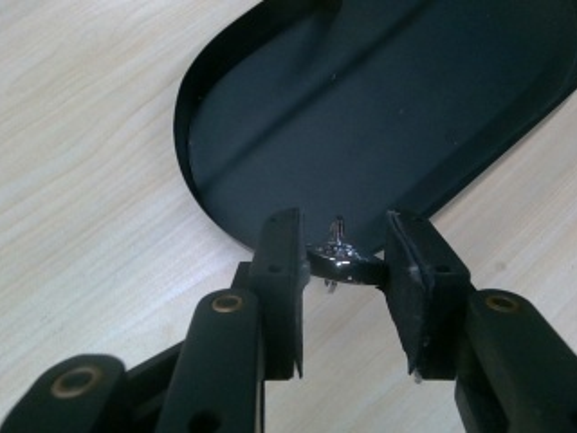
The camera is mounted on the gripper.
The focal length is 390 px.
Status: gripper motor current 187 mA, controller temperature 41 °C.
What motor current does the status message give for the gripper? The gripper motor current is 187 mA.
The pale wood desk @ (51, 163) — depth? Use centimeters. about 23.6 cm
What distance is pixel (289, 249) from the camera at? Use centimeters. about 8.5 cm
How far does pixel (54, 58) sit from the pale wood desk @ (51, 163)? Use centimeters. about 6.8 cm
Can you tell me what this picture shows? A black two-fingered gripper holds a small shiny dark object near the edge of a rounded black tray on a pale wood-grain surface.
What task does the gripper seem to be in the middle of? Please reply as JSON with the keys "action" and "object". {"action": "holding an item by the edge of a black tray, perhaps to put it in or after taking it out", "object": "small shiny dark item"}
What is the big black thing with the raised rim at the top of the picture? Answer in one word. Tray
